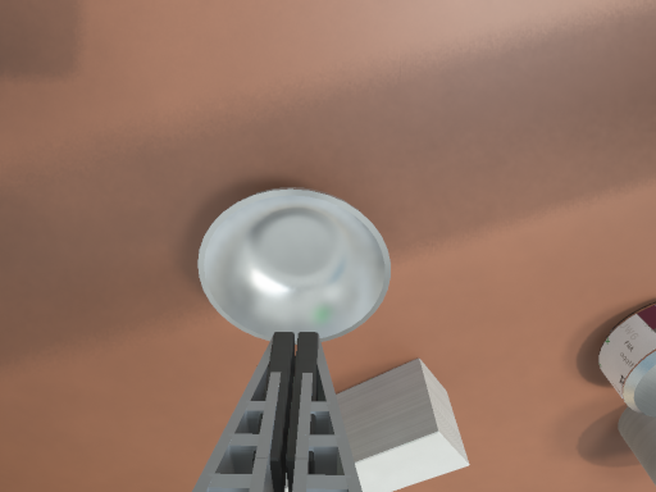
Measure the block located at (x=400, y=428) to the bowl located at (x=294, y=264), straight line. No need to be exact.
12 cm
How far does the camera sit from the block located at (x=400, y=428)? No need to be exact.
25 cm
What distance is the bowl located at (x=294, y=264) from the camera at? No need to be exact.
23 cm
